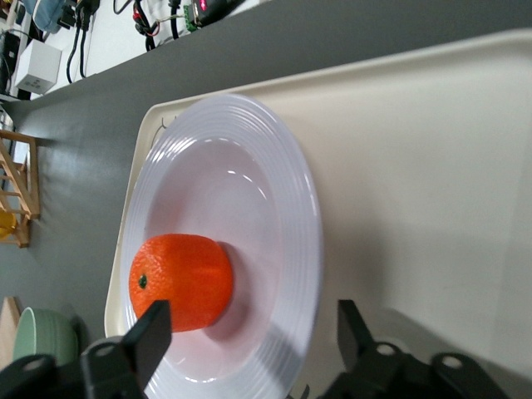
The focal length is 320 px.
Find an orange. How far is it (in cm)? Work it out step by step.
Position in the image: (181, 283)
Edges: (129, 283), (233, 283)
Apparent span = 233 − 129 = 104 px
Real span ≈ 7.1 cm
Depth = focal length × real span / apparent span = 320 × 7.1 / 104 = 21.8 cm
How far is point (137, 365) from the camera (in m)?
0.116
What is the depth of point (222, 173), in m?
0.262
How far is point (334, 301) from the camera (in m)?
0.179
